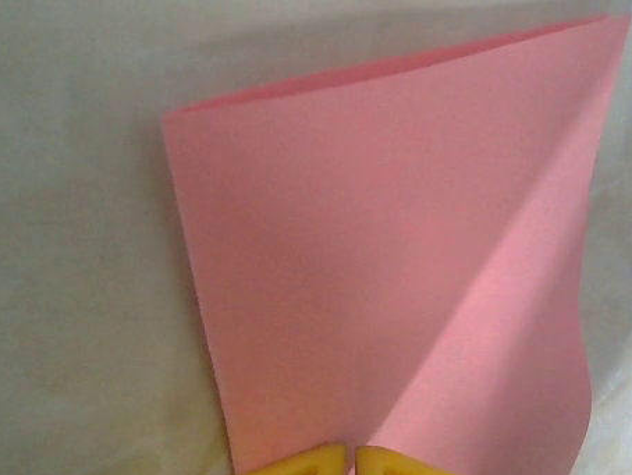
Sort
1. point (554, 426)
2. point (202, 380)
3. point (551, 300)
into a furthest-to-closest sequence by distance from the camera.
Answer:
point (554, 426)
point (551, 300)
point (202, 380)

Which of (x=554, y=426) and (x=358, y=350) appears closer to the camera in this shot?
(x=358, y=350)

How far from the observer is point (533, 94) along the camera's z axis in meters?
0.099

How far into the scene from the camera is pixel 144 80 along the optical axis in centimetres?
5.7

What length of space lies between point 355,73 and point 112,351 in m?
0.046

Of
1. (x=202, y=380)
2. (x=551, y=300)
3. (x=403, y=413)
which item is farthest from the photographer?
(x=551, y=300)

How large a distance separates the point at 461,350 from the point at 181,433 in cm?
5.9

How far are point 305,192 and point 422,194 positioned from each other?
2.4 cm

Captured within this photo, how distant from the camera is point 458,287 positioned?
0.329 ft

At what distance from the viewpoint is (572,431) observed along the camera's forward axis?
0.156 meters

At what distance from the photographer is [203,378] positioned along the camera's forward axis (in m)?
0.071

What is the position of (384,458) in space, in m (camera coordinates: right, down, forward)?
(0.011, 0.034, 0.081)

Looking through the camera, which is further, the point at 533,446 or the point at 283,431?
the point at 533,446

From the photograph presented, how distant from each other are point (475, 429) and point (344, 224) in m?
0.068

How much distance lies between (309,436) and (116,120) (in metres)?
0.055

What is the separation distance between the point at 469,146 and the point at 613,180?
6.1cm

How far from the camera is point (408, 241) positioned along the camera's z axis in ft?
0.289

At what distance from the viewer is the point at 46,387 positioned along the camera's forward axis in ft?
0.192

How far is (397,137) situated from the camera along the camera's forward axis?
0.080m

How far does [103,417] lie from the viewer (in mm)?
63

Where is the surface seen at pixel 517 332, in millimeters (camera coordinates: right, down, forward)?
(45, 21, 119)

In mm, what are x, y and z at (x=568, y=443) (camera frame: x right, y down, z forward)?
(76, 62, 156)

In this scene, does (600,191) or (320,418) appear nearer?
(320,418)
